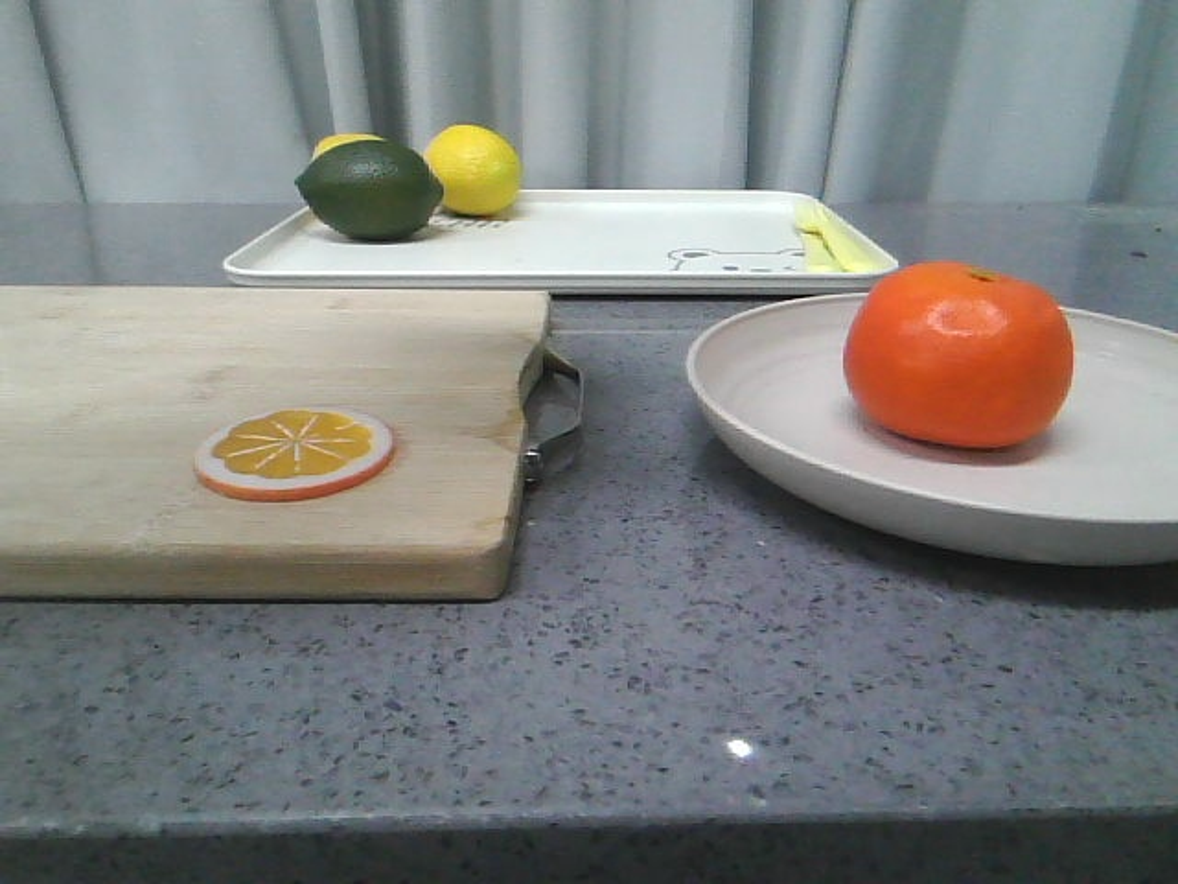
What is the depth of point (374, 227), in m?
0.58
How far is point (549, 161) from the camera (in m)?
0.74
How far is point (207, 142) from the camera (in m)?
0.73
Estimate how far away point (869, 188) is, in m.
0.77
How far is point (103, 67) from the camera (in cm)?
73.3
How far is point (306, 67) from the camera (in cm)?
78.1
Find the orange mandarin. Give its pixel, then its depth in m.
(945, 352), 0.280 m
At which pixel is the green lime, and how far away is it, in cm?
(367, 190), 57.3 cm
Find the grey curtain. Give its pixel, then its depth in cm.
(103, 102), 73.8 cm
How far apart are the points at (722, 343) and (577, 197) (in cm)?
40.2
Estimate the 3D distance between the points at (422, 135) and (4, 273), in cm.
37.0
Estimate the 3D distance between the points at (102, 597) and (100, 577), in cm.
0.6
